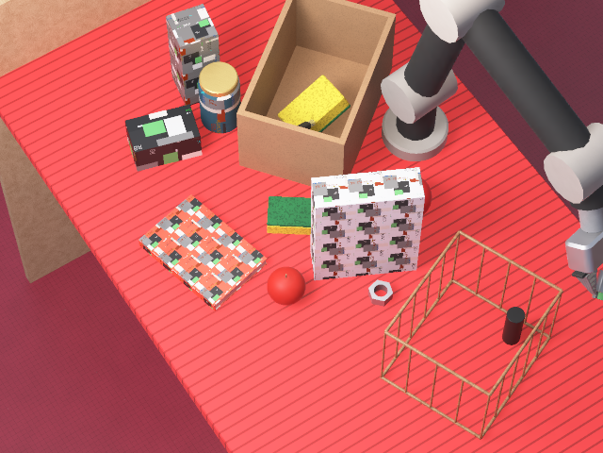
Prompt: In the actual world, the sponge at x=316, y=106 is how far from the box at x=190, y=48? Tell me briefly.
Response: Roughly 0.25 m.

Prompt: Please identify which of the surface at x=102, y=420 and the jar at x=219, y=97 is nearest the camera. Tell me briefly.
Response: The jar at x=219, y=97 is closer to the camera.

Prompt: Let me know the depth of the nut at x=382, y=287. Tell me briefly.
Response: That's 3.20 m.

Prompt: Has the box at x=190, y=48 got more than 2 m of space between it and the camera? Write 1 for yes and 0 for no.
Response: 1

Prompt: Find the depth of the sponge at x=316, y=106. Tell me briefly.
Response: Around 3.31 m.

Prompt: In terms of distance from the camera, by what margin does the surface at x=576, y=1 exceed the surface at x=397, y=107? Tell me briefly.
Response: Something like 1.26 m.

